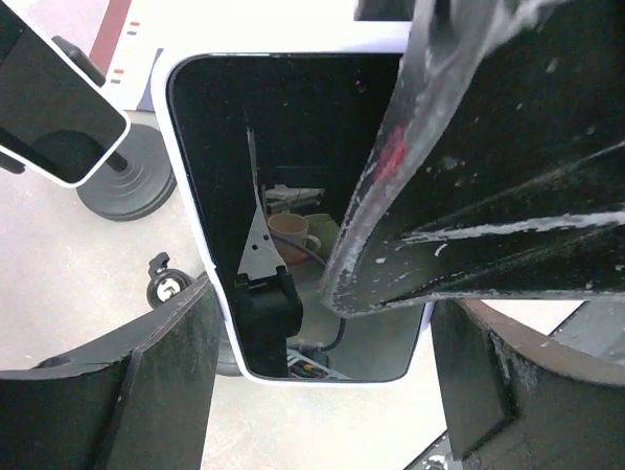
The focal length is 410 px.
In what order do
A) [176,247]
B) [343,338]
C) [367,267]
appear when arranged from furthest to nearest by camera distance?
[176,247], [343,338], [367,267]

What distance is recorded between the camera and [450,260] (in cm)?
8.2

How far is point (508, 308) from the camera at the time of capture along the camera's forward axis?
0.39 meters

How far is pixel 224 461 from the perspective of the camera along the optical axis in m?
0.37

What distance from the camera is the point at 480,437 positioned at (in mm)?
95

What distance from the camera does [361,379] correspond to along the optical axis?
174mm

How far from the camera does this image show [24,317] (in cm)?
42.2

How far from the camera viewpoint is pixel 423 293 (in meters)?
0.09

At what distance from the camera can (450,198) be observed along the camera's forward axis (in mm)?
67

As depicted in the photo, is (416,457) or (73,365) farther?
(416,457)

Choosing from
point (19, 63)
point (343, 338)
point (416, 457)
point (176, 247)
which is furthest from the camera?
point (176, 247)

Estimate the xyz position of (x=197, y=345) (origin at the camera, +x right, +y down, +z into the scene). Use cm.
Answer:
(-3.2, 3.0, 11.3)

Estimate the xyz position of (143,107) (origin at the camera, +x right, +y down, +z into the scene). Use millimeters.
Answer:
(-196, -148, 477)

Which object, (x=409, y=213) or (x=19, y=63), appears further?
(x=19, y=63)

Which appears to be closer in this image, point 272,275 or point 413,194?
point 413,194

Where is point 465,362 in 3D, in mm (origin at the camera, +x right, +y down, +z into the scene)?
(40, 33, 104)

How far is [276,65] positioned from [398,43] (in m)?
0.03

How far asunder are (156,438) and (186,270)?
35.1 cm

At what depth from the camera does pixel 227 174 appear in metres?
0.11

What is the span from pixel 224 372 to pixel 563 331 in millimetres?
328

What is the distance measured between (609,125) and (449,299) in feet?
0.24

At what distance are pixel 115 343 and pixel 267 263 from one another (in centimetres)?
5.3

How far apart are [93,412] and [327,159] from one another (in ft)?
0.24
